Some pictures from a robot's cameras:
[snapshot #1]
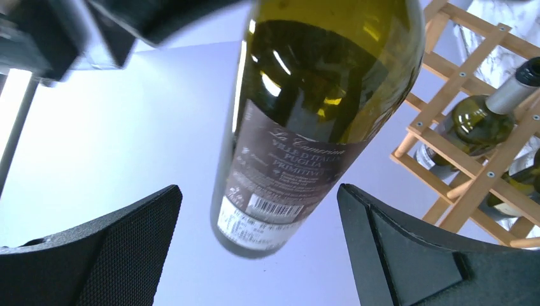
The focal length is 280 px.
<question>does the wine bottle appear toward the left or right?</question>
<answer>Right.</answer>
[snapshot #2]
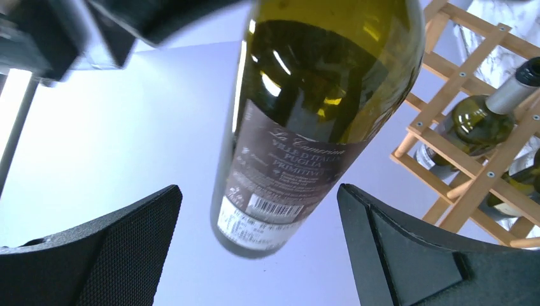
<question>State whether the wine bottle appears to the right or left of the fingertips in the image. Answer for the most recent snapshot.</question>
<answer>Right.</answer>
